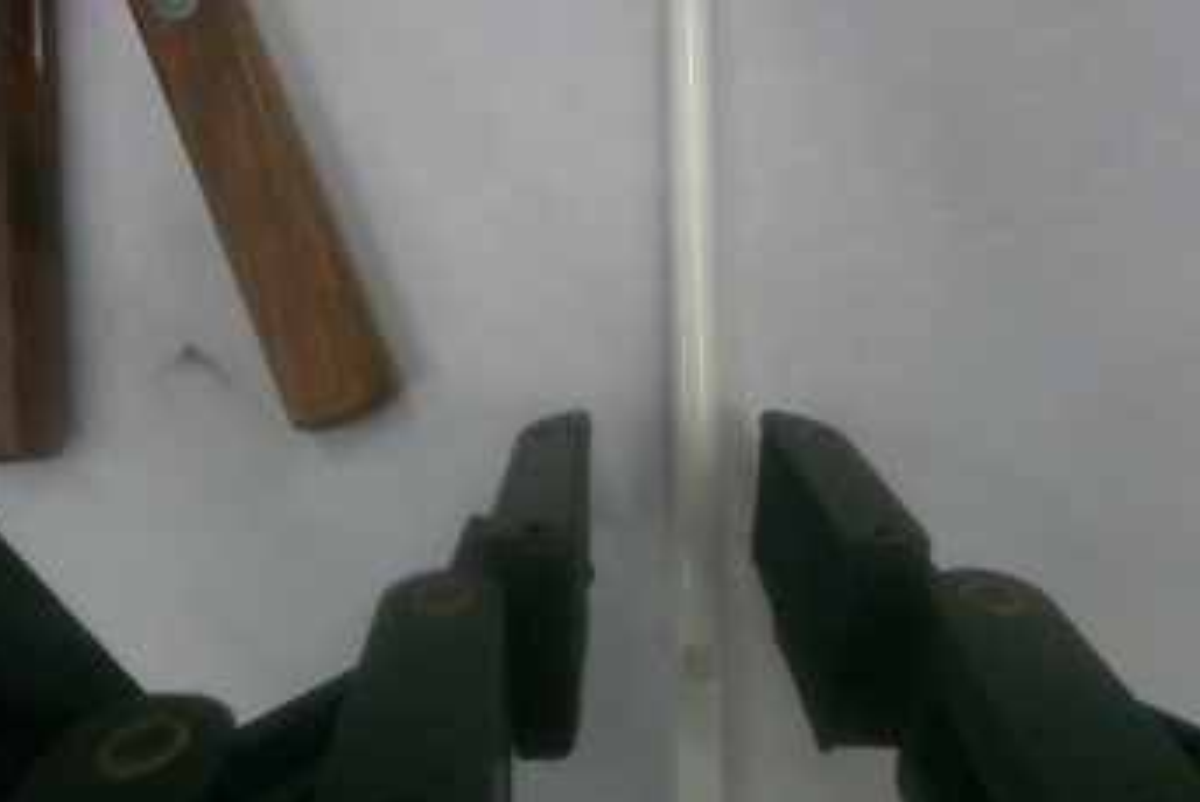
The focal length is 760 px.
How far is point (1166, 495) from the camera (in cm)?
11.4
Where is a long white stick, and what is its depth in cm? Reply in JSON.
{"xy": [694, 288], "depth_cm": 11.3}
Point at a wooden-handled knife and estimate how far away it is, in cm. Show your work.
Position in the image: (260, 187)
Edges: (215, 219), (316, 179)
Size in the image = √((316 - 215)² + (219 - 179)²) = 109 px
Actual size ≈ 1.5 cm
Distance = focal length · actual size / size in the image = 760 · 1.5 / 109 = 10.5 cm
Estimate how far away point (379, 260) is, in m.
0.116
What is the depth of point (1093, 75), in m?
0.109
